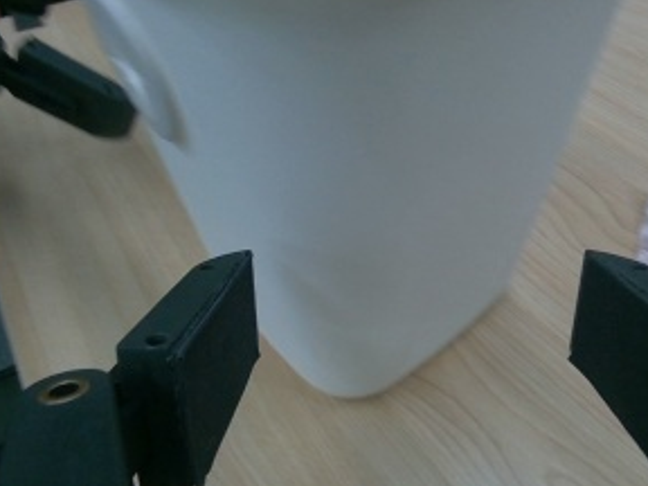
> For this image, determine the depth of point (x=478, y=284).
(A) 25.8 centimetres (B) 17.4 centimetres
(B) 17.4 centimetres
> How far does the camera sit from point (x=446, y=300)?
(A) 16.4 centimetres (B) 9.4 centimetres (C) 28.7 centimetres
(A) 16.4 centimetres
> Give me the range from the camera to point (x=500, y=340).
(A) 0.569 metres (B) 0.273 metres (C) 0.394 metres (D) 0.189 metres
(D) 0.189 metres
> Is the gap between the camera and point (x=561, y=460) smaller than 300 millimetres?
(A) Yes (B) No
(A) Yes
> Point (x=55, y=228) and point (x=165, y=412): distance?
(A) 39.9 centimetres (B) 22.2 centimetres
(B) 22.2 centimetres
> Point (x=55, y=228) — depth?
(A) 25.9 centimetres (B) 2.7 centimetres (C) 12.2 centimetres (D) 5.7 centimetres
(A) 25.9 centimetres
